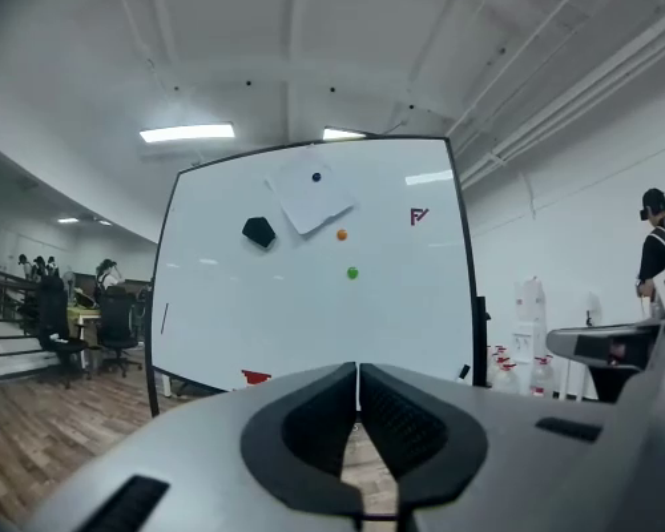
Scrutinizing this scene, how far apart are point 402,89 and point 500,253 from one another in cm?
268.2

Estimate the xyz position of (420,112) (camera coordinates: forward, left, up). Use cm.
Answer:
(234.9, -124.3, 228.5)

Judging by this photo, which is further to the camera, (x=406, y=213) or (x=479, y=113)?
(x=479, y=113)

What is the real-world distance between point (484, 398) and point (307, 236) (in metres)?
0.608

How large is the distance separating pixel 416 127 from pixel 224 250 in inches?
131.91

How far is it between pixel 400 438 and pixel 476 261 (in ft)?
11.712

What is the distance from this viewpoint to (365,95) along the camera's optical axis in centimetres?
225.1

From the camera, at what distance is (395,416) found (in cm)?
7.2

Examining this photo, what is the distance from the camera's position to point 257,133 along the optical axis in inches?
119.47

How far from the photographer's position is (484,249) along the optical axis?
2632 millimetres

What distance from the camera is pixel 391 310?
0.531m

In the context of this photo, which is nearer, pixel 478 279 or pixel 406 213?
pixel 406 213

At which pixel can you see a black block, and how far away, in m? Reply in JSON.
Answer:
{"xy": [260, 232], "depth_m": 0.627}

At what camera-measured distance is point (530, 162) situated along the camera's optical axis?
1.747 metres

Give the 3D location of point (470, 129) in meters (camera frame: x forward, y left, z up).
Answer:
(2.221, -1.984, 2.052)

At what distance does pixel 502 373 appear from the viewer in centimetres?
141.0

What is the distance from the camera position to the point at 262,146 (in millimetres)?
3242

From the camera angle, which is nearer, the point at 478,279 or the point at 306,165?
the point at 306,165
